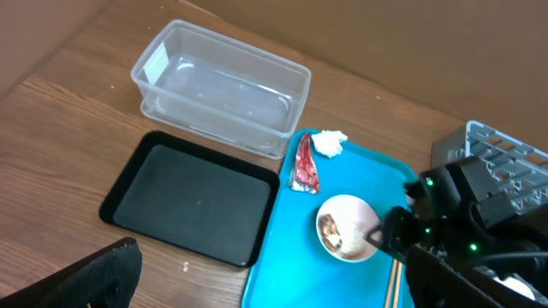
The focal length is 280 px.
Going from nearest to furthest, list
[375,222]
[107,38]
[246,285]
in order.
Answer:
[246,285] → [375,222] → [107,38]

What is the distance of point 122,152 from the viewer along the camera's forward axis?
0.532 m

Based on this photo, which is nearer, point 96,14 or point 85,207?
point 85,207

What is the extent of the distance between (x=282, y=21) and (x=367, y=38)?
214 millimetres

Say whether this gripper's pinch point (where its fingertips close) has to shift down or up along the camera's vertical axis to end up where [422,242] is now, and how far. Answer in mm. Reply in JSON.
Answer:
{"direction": "down", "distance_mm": 84}

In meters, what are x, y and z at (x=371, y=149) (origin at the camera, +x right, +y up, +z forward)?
(0.227, 0.013, 0.656)

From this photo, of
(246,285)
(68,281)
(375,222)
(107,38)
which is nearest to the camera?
(68,281)

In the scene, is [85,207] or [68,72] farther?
[68,72]

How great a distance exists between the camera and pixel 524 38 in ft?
1.805

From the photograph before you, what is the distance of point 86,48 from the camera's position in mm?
623

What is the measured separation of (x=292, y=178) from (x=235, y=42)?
1.009 ft

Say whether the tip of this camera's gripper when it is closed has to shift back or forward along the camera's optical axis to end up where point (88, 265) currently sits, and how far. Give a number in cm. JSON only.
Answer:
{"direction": "back", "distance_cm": 2.5}

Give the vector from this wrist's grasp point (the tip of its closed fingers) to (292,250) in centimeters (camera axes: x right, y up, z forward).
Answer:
(3.3, -14.2, 41.7)

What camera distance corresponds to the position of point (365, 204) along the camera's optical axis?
0.554m

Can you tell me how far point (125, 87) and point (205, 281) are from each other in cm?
43.4

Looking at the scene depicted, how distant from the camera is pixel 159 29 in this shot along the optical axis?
27.27 inches

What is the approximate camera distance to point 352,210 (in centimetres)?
54.9

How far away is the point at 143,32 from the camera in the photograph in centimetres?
67.7

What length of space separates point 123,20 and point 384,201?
2.468ft

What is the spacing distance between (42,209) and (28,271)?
97 mm

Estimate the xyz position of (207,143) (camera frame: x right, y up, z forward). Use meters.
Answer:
(-0.139, 0.024, 0.577)

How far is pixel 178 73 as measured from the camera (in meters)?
0.637

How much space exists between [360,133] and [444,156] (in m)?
0.197

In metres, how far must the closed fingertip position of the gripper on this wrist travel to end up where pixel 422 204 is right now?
0.379

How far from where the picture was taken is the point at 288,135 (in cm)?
50.5

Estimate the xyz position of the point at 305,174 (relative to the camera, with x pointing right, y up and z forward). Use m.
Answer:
(0.061, -0.039, 0.563)

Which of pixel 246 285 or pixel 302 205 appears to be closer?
pixel 246 285
